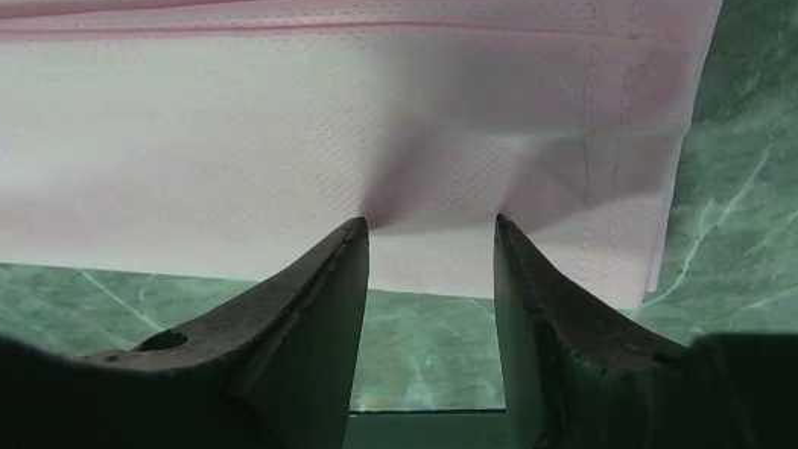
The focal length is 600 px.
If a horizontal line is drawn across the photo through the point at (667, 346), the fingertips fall above it.
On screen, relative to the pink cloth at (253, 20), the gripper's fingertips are lower.
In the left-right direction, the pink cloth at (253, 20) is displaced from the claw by 33 mm left.
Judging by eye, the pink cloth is 117 mm from the camera.
